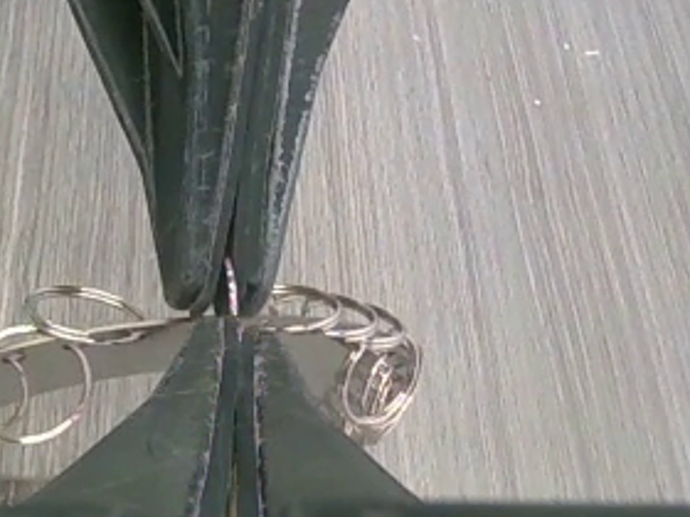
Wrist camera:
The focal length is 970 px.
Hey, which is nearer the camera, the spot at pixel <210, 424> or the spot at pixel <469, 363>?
The spot at pixel <210, 424>
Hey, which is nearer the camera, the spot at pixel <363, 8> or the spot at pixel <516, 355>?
The spot at pixel <516, 355>
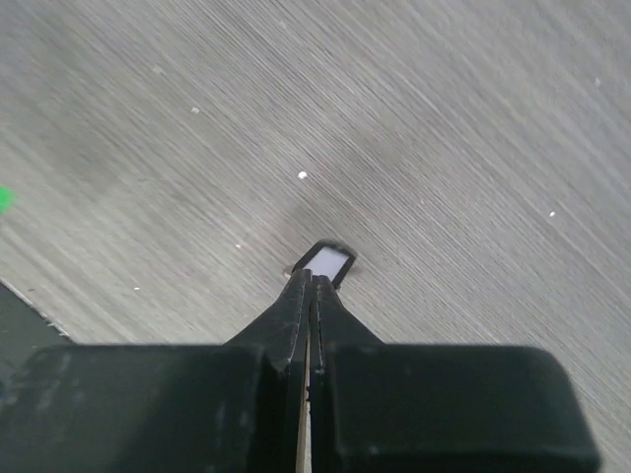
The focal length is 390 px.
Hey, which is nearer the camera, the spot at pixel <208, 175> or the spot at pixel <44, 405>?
The spot at pixel <44, 405>
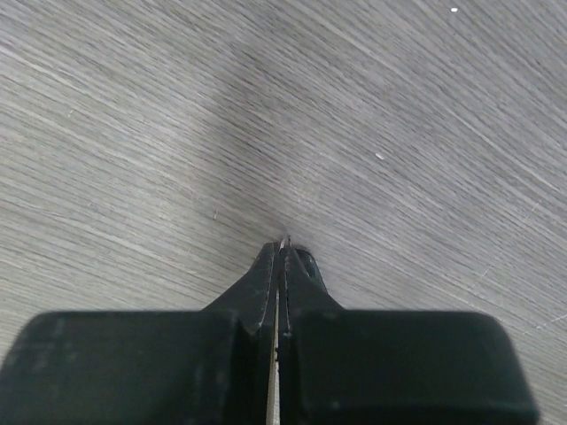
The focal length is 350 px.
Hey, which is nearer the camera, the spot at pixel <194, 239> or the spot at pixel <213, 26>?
The spot at pixel <213, 26>
